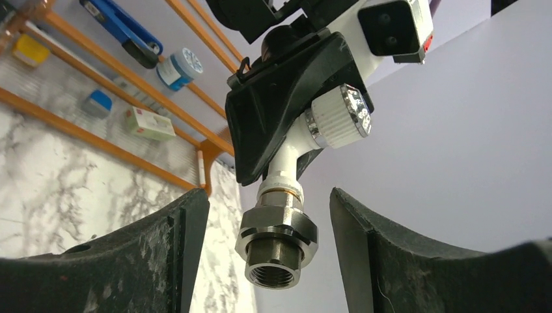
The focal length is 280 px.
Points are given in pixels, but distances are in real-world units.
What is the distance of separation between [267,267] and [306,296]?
0.659 m

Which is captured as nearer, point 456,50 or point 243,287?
point 243,287

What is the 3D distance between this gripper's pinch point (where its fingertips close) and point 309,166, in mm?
753

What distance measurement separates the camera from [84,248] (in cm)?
7.4

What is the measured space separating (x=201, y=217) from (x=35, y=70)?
1.871 ft

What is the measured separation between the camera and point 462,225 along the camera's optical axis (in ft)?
1.989

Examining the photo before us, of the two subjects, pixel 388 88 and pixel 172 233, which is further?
pixel 388 88

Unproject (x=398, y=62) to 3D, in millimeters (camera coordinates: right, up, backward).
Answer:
(97, 77, -225)

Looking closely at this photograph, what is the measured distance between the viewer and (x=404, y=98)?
2.722 ft

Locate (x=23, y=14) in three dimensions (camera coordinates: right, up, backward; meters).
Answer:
(-0.384, 0.217, -0.422)

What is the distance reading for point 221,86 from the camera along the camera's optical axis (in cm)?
76.6

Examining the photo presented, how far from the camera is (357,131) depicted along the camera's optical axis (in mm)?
176

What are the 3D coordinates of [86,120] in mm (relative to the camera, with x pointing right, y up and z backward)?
(-375, 73, -548)

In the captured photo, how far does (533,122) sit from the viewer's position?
625 millimetres

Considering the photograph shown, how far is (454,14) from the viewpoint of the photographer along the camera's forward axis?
0.802 m

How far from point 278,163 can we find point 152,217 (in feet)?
0.300

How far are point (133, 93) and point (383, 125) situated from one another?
26.34 inches

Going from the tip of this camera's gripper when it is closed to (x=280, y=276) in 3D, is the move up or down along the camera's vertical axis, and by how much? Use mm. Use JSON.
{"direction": "down", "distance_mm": 37}

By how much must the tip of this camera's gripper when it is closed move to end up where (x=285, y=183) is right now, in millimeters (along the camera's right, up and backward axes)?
(10, 5, -7)

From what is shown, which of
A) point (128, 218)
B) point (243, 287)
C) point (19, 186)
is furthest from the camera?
point (243, 287)

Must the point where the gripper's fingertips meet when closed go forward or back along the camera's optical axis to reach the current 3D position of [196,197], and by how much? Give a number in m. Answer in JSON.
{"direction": "back", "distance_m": 0.021}

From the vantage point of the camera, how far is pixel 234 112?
8.52 inches

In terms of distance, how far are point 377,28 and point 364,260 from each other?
0.596ft

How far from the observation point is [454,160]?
0.678m

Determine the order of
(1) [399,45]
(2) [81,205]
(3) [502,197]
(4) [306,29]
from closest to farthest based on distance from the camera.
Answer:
(1) [399,45]
(4) [306,29]
(2) [81,205]
(3) [502,197]

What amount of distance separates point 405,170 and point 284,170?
2.113 feet

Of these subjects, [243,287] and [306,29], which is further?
[243,287]
